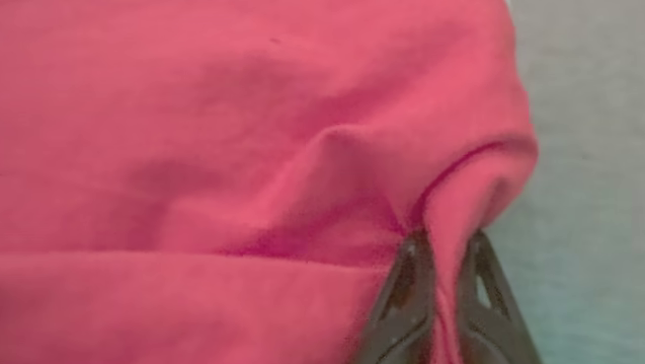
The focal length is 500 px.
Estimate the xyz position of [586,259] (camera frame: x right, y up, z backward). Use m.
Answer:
(0.076, -0.022, -0.132)

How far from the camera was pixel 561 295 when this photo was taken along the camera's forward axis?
0.127 m

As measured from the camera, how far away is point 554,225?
138 mm

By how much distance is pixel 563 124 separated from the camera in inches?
6.19

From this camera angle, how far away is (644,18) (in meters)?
0.191

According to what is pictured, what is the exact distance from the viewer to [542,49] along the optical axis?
0.577 feet

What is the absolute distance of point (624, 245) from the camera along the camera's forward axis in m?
0.134

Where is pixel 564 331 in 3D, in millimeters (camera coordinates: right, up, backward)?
(64, -40, -122)

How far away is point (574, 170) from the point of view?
0.148m

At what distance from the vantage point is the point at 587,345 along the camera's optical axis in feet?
0.394

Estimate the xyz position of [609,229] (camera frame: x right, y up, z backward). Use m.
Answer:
(0.086, -0.014, -0.137)

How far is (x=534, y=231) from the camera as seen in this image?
137mm
